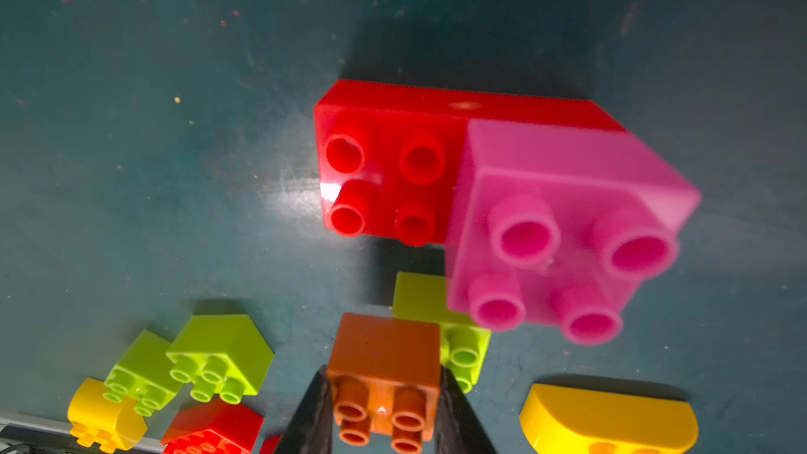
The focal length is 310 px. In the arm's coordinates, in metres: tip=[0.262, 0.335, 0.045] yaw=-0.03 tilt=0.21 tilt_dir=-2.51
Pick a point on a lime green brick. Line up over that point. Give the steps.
Lime green brick: pixel (419, 297)
Going straight down, the gripper lands at: (374, 389)
Gap right in the picture: about 0.011 m
Gap up in the picture: about 0.017 m
Picture right, in the arm's axes = (cos(yaw), sin(yaw)) = (cos(-0.03), sin(-0.03)) = (1.000, -0.030)
Picture up, in the arm's axes = (-sin(yaw), cos(yaw)) = (0.030, 1.000)
Move = gap right * picture right + gap up * picture up = 0.011 * (1.000, -0.030) + 0.017 * (0.030, 1.000) = (0.012, 0.017) m
Target = tip + move = (0.262, 0.335) + (0.012, 0.017) = (0.274, 0.352) m
Length of the move = sqrt(0.012^2 + 0.017^2) = 0.021 m
Lined up already (within 0.02 m)? 0.021 >= 0.02, so no
